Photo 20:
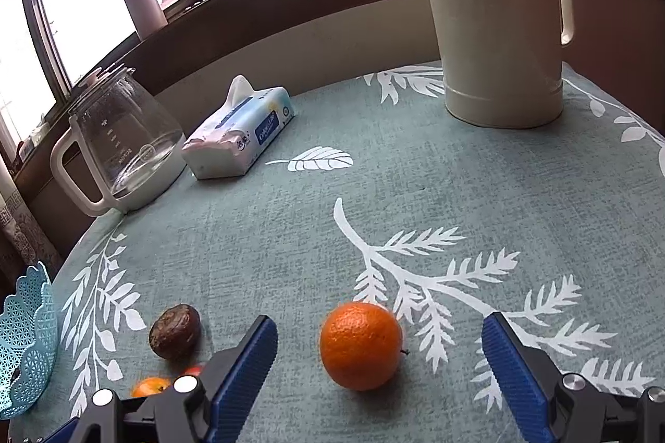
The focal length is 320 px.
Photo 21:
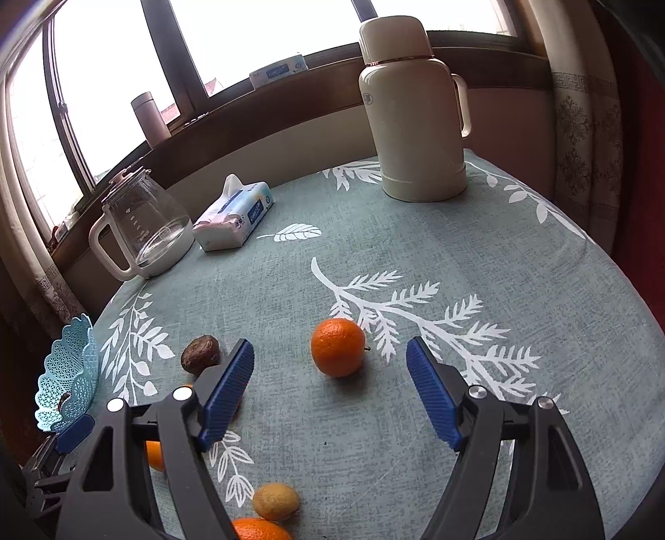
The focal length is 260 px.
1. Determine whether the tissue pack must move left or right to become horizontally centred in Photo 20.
right
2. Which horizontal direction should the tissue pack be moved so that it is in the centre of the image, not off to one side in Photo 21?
right
